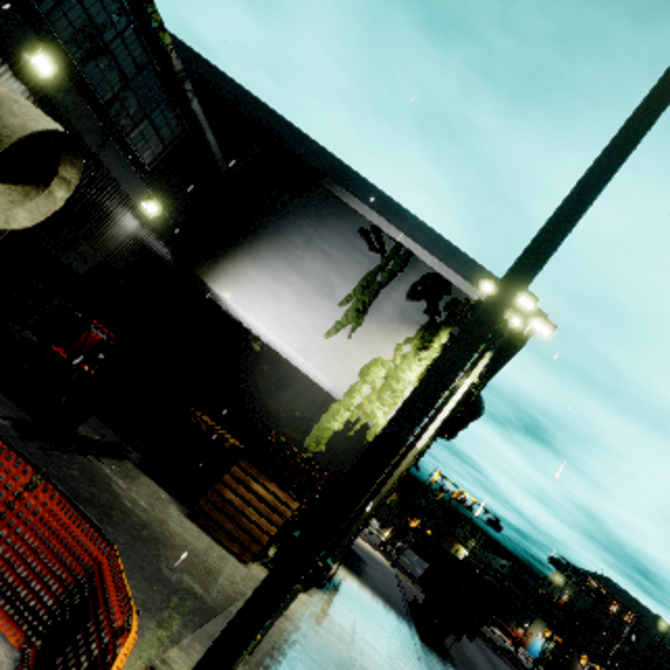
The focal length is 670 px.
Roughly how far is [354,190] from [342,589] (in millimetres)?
13351

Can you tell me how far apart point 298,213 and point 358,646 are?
523 inches

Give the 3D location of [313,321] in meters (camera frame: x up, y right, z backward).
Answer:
(0.45, -0.56, -21.59)

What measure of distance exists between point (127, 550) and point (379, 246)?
1326 cm

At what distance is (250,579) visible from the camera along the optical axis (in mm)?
15666

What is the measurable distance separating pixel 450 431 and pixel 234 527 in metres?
21.1

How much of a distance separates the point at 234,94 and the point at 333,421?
1124 centimetres

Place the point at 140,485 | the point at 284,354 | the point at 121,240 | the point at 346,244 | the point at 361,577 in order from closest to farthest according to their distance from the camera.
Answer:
the point at 140,485 → the point at 121,240 → the point at 346,244 → the point at 284,354 → the point at 361,577

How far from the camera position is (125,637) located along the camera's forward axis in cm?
541

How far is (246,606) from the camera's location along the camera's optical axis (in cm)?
403

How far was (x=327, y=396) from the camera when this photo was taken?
82.1ft

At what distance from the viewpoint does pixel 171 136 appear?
57.1 feet

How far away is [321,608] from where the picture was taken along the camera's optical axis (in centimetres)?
1746

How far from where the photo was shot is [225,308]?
25.5m

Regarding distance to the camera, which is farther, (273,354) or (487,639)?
(487,639)

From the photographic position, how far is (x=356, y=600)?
2298 cm

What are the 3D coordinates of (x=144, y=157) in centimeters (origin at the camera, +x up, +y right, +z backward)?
(438, -453, -1712)

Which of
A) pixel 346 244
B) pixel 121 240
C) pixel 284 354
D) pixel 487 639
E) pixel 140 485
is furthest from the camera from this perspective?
pixel 487 639

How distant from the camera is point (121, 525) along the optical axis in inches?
494

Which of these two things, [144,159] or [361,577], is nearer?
[144,159]

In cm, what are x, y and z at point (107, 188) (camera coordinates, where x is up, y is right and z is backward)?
(346, -521, -1654)

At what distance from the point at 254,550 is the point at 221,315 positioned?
11377mm

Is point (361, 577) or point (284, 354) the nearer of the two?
point (284, 354)
